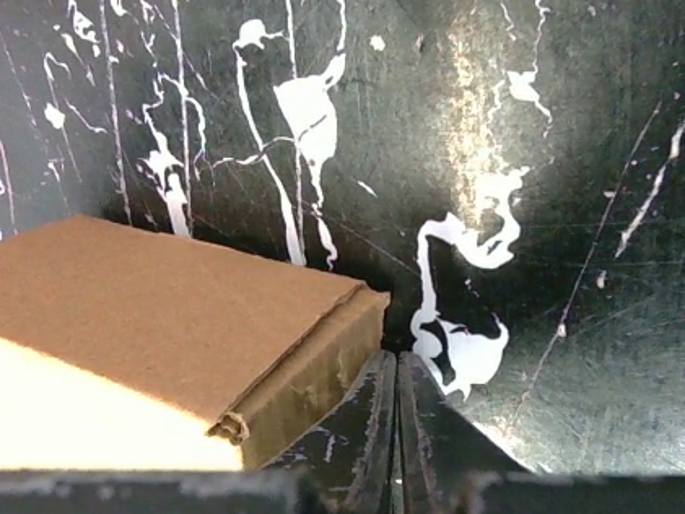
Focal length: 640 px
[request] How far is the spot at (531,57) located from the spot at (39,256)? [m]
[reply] It's about 0.120 metres.
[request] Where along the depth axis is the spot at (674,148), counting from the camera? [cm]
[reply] Maybe 10.0 centimetres.
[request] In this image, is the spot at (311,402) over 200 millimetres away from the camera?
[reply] nope
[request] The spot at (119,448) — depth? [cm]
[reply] It's roughly 12.7 centimetres from the lens.
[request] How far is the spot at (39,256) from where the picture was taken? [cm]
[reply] 15.8 centimetres.
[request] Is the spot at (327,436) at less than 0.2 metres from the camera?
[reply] yep
